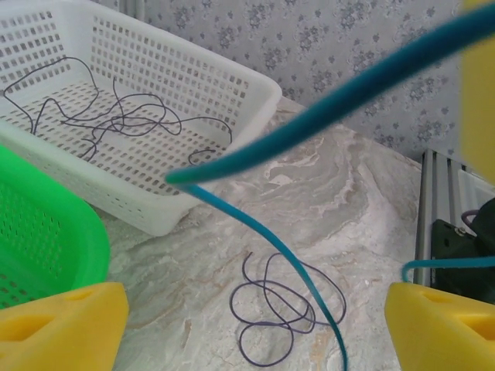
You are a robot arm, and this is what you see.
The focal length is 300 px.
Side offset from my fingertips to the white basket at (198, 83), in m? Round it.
That's 0.08 m left.
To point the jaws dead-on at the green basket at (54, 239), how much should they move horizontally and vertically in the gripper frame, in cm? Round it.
It's 15 cm left and 6 cm down.
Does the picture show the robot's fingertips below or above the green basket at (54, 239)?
The robot's fingertips appear below the green basket at (54, 239) in the picture.
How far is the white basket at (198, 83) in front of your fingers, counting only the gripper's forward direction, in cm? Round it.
I'd say 38 cm.
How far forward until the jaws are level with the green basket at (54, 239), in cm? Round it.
11 cm.
